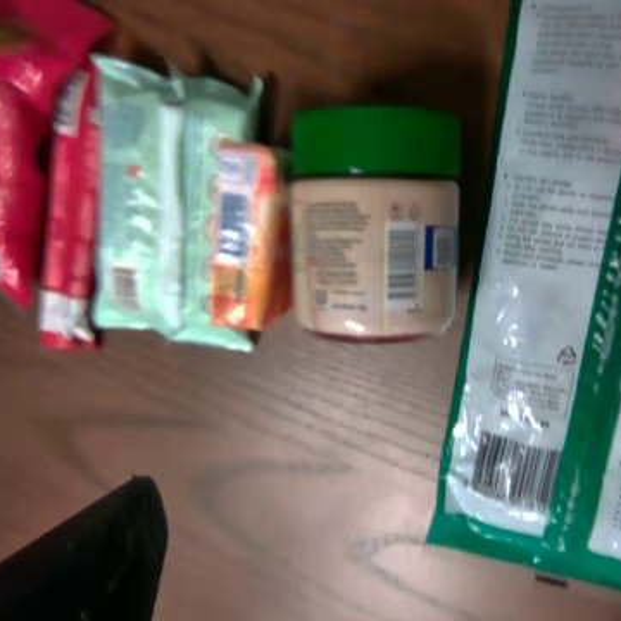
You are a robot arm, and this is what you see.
Suppose a robot drags the red snack packet at (x=75, y=173) a little to the right. Relative to the image, is that away from the centre or toward the centre?
=> toward the centre
Switching sharp focus from the jar to the red snack packet at (x=75, y=173), should the focus distance move nearer or farther?
=> farther
To centre the red snack packet at (x=75, y=173), which direction would be productive to pan, right or left?
=> left
